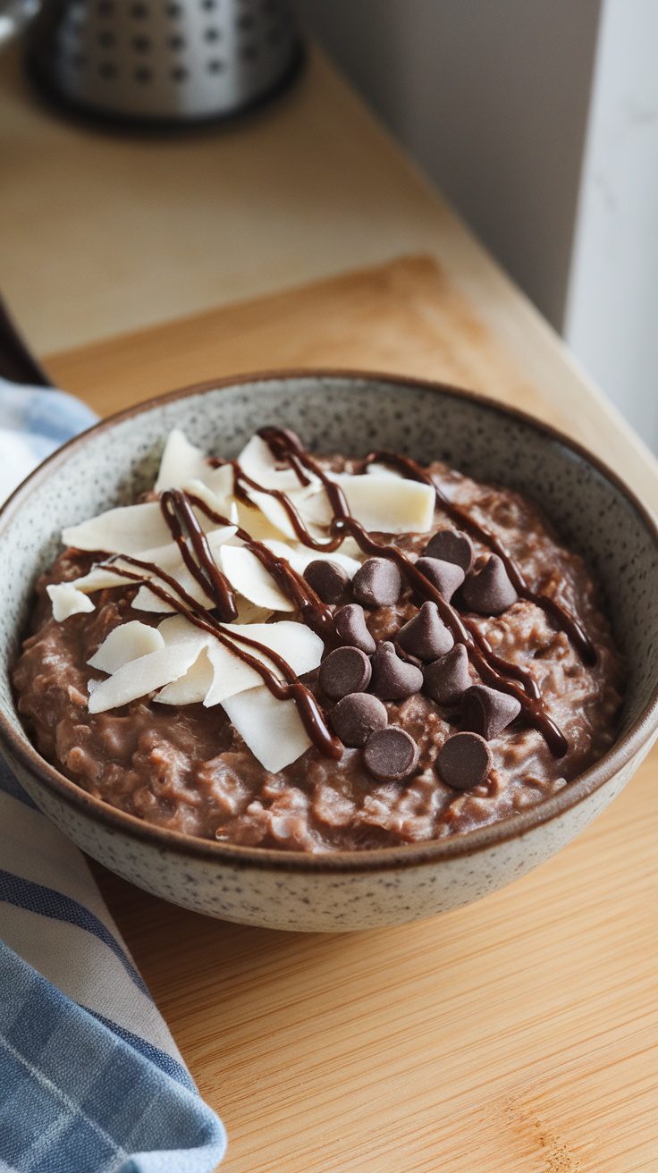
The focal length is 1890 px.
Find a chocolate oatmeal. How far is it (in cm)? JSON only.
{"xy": [319, 654], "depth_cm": 41.8}
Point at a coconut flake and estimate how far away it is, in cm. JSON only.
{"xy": [127, 530], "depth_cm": 45.3}
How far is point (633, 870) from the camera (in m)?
0.444
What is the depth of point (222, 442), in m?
0.496
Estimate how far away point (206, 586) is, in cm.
43.2
